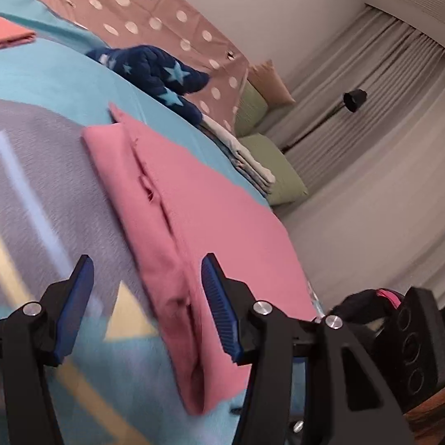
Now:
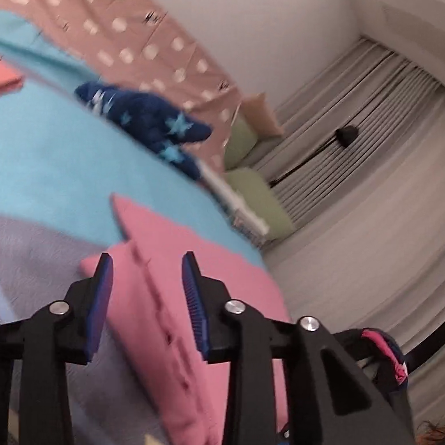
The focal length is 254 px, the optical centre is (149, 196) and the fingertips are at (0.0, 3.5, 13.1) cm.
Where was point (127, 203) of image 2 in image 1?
[122, 113]
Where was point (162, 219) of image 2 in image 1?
[158, 134]
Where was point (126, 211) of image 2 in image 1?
[121, 117]
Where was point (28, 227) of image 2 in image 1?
[36, 108]
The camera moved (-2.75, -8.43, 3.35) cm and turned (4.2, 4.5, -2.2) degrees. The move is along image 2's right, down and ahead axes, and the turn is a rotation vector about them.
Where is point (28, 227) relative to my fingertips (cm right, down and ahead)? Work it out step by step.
Match in image 1: (36, 108)
Lens distortion: too large to triangulate
Depth ≈ 15.3 cm
Right of the camera ≈ -8.0 cm
Down from the camera ≈ 2.0 cm
From the fingertips = (right, down, depth) - fingertips = (-8.0, 2.0, 15.3) - (0.0, 3.5, 13.1) = (-8.0, -1.5, 2.2) cm
Would the fingertips close on that exact spot? no
